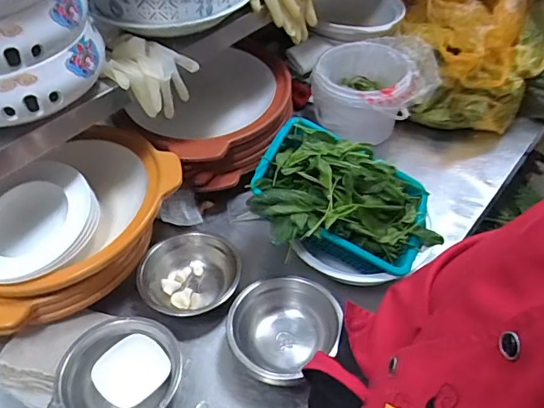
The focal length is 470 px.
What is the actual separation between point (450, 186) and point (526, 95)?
0.342m

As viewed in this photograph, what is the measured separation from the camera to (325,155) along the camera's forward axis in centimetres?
77.0

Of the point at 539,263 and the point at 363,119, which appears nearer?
the point at 539,263

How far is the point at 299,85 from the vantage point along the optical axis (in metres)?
1.189

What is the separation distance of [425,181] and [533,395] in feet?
2.797

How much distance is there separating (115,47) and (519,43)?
93.9 centimetres

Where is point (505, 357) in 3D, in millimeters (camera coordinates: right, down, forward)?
(121, 80, 245)

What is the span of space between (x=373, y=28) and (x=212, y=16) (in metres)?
0.578

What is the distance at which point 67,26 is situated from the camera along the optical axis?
1.998 ft

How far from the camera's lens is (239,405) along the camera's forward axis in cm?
70.3

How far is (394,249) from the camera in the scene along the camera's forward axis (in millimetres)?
754

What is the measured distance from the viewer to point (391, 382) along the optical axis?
315 millimetres

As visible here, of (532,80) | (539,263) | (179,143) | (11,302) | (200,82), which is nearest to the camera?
(539,263)

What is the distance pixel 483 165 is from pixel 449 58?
25.2cm

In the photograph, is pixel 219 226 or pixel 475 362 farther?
pixel 219 226

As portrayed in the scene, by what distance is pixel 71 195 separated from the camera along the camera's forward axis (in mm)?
779

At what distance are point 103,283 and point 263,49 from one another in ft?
2.271

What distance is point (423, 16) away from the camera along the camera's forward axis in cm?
132.1

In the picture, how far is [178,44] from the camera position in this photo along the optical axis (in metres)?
0.853

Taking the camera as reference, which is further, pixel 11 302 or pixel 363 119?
pixel 363 119

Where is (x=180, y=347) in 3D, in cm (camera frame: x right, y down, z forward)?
(-14.8, 23.2, 76.1)

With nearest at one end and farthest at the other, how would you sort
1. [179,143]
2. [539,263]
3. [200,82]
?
[539,263] → [179,143] → [200,82]

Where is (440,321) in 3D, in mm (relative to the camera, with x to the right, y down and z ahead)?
(106, 74, 297)
